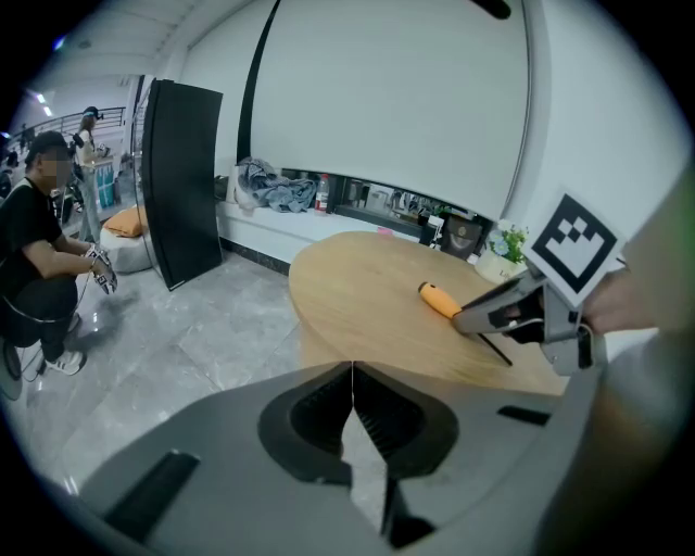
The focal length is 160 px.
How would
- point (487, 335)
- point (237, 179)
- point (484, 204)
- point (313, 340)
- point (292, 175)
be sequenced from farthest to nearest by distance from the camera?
1. point (292, 175)
2. point (237, 179)
3. point (484, 204)
4. point (487, 335)
5. point (313, 340)

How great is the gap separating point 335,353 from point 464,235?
2.765ft

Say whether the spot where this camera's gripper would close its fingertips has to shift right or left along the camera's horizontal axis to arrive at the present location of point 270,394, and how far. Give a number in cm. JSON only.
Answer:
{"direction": "left", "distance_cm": 4.2}

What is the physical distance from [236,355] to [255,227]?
2.455 feet

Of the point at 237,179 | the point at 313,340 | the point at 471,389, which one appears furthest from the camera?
the point at 237,179

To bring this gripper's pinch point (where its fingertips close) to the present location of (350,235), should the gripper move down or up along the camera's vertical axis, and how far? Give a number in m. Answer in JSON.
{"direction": "up", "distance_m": 0.174}

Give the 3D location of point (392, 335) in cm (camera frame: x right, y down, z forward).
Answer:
(4.6, 6.0, 16.8)

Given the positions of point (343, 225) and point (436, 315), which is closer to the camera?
point (436, 315)

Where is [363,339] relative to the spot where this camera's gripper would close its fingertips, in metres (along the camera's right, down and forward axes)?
(0.005, 0.007, 0.047)

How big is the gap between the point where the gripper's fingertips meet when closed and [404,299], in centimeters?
14.1

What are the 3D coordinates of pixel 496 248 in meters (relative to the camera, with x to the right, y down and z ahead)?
(0.362, -0.076, 0.320)

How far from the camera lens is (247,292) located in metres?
0.803

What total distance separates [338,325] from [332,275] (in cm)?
9.9

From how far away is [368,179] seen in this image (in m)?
0.769

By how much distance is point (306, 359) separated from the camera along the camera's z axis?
0.699 feet

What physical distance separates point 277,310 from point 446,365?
29.84 inches

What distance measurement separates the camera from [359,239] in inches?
16.63

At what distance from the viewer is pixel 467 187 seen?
0.584 m

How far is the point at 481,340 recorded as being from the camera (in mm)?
179

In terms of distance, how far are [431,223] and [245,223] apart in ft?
3.531

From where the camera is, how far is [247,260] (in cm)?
107.2

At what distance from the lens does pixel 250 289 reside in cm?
82.8

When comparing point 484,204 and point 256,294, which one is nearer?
point 484,204

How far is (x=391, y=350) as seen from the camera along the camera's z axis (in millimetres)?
151

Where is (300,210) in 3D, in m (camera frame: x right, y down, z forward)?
(-0.281, -0.392, 0.872)

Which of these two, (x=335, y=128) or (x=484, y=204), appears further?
(x=335, y=128)

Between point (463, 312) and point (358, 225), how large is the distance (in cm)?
76.1
